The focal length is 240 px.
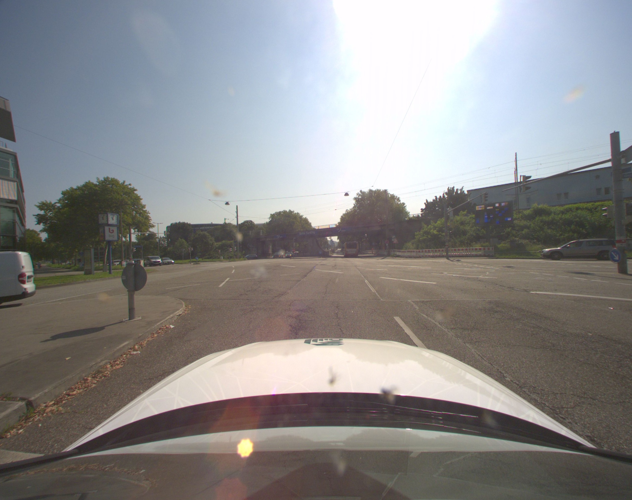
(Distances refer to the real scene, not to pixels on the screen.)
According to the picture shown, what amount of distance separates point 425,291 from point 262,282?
23.1 feet

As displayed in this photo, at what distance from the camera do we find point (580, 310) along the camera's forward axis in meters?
5.34

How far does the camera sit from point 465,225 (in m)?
35.1

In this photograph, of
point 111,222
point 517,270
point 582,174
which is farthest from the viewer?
point 582,174

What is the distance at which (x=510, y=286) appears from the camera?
27.9ft

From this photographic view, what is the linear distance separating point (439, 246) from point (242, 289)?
101 ft

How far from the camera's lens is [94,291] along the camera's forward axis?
11.2 meters

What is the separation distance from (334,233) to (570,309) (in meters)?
50.9

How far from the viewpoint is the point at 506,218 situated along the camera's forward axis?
1134 inches

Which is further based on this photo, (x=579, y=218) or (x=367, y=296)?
(x=579, y=218)

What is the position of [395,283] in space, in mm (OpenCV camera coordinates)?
(3184, 1451, 9983)

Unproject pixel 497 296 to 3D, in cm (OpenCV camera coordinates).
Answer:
(511, 138, 682)

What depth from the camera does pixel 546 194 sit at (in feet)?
167

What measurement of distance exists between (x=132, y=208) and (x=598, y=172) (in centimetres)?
9054

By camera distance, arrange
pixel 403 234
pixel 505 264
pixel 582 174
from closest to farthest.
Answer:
pixel 505 264 → pixel 403 234 → pixel 582 174

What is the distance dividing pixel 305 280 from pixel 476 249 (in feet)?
81.0

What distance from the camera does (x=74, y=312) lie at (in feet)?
19.0

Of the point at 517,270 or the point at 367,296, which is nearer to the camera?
the point at 367,296

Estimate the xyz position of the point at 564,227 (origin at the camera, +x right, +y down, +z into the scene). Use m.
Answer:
(27.66, -2.37, 26.78)

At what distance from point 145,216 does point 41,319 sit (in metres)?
48.8

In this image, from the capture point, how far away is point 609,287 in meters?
7.68

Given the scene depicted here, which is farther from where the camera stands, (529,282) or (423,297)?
(529,282)

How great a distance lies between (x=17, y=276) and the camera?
7897 millimetres
